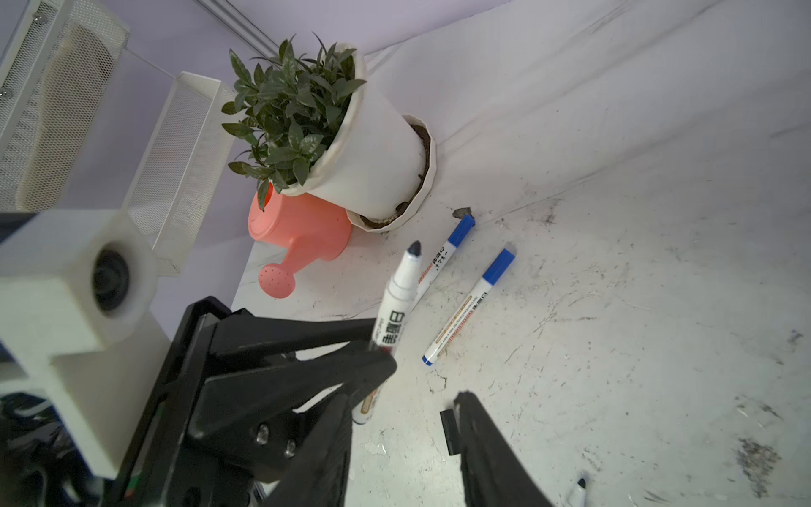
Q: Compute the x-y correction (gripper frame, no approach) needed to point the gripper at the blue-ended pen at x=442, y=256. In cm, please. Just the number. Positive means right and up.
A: [4.4, -6.0]
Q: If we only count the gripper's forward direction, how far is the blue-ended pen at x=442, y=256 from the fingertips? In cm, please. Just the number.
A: 21.4
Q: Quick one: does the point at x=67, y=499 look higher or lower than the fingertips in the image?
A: lower
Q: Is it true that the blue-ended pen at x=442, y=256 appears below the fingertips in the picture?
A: no
